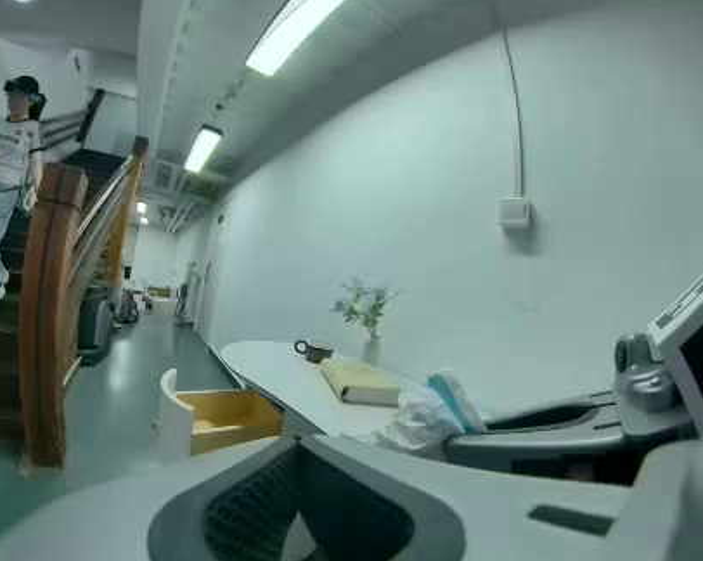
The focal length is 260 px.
The open drawer at [222, 419] vs pixel [101, 335]: is the first one nearer the camera? Yes
Which one is less deep in the scene, pixel [307, 288] or pixel [253, 241]? Pixel [307, 288]
Say the depth of pixel [115, 187]. 1.59m
Say the depth of pixel [336, 269]. 1.32m
At what distance from the camera does pixel [293, 139] appear? 2.06m
i need the depth for pixel [369, 141] 1.34m
distance the open drawer at [222, 419] and pixel [336, 269] 0.87m
